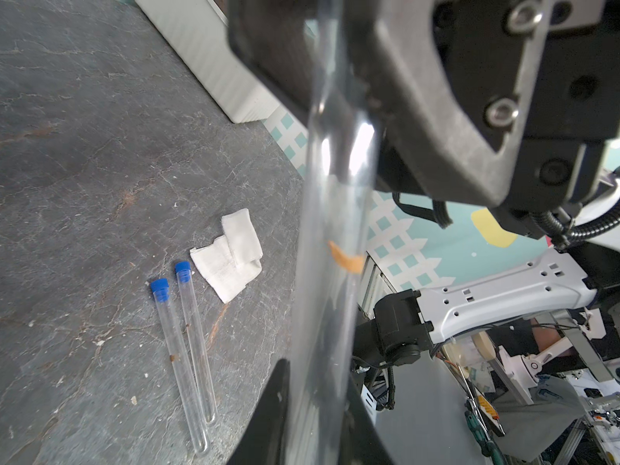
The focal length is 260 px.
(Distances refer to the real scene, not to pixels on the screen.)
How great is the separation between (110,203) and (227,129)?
30.2 cm

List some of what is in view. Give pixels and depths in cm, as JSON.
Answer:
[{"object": "cloth", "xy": [229, 258], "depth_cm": 36.6}]

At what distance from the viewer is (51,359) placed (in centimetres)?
19.8

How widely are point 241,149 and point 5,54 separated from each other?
0.324 m

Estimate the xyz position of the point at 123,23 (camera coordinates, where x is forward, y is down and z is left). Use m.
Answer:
(0.453, -0.351, 0.336)

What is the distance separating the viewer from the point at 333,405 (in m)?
0.074

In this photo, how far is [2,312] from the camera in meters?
0.191

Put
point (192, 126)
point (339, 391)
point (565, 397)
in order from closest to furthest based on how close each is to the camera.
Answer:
point (339, 391) < point (192, 126) < point (565, 397)

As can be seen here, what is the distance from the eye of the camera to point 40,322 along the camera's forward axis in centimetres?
20.3

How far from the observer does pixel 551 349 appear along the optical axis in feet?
3.403

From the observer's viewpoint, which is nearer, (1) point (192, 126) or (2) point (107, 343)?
(2) point (107, 343)

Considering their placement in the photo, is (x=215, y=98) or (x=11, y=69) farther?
(x=215, y=98)

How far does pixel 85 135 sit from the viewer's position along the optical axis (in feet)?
0.992

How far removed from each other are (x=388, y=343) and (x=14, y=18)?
62.4 cm

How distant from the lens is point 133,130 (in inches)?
14.05

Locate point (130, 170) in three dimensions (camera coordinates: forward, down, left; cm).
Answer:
(32.5, -7.4, 22.8)

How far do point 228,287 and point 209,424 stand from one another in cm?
14.0

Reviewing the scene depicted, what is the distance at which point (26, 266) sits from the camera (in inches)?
8.36
